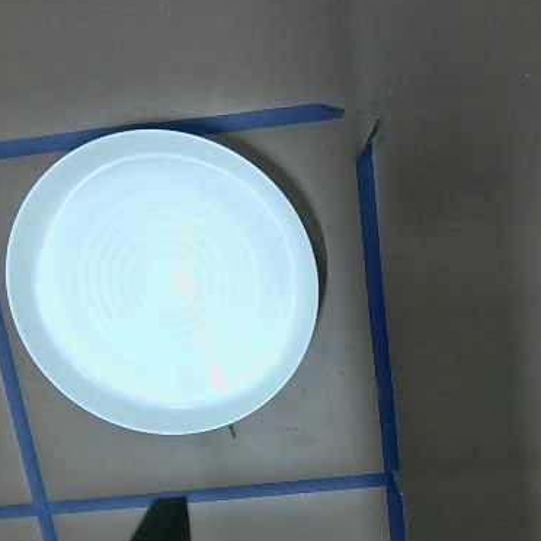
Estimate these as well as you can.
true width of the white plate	0.18 m
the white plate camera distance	0.40 m
